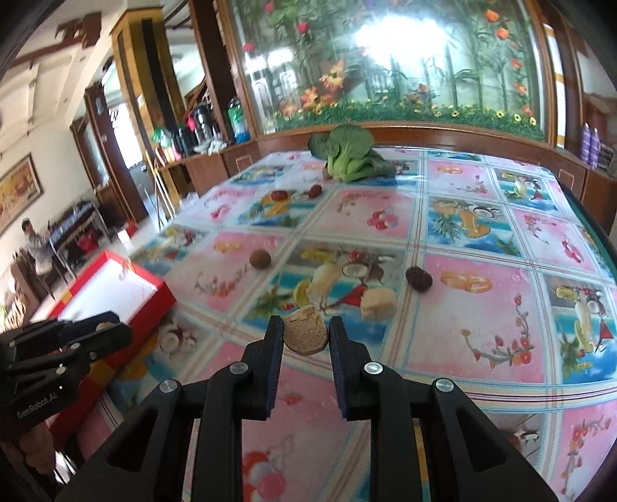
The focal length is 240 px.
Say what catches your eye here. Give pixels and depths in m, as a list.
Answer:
- pale yellow chunk (379,303): 0.163 m
- bench (482,340): 0.136 m
- dark red date (419,277): 0.183 m
- brown round fruit (259,258): 0.250 m
- leafy greens (349,154): 0.369 m

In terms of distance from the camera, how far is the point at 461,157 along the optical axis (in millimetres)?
383

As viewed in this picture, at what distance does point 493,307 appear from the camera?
0.153 m

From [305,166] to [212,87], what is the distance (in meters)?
1.288

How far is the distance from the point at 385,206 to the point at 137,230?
343.7cm

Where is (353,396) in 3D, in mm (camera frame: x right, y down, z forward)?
(16, 44, 68)

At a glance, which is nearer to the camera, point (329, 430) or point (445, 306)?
point (329, 430)

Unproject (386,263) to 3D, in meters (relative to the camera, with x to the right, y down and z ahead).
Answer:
(0.079, 0.002, 0.225)

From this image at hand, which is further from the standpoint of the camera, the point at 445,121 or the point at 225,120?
the point at 225,120

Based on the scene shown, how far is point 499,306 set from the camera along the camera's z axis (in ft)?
0.496

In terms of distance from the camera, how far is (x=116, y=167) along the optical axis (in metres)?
2.397

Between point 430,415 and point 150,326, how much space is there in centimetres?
24.8

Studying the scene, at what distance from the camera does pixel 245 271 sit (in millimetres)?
263

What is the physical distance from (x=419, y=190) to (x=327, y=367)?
0.303m

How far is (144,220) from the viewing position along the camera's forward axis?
292.2 centimetres

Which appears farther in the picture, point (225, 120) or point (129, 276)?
point (225, 120)

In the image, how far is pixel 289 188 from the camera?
431mm

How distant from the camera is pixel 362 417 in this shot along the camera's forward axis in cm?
6.4
